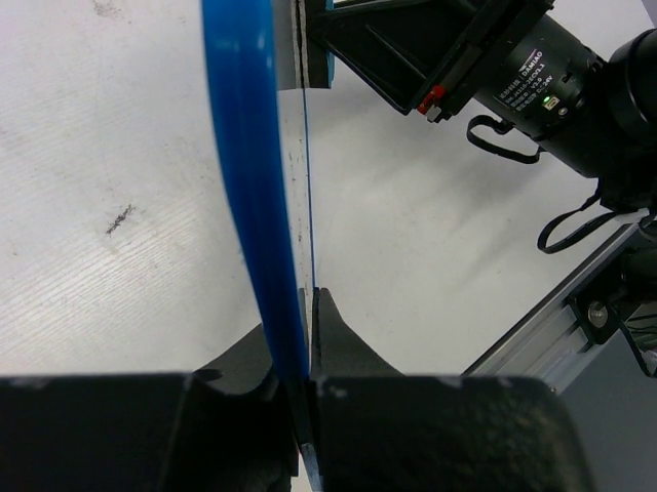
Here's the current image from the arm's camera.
What's the depth of the spot at <32, 335> in this frame?
0.285 meters
Compare the depth of the spot at <18, 100> and the spot at <525, 280>. Which is farther?
the spot at <525, 280>
Of the spot at <580, 181> and the spot at <520, 89>, which sits deeper in the scene?
the spot at <580, 181>
Tell me the distance from the viewpoint to the spot at <309, 56>.
0.248 meters
Guess how far the spot at <435, 166> is from the lens.
0.406 meters
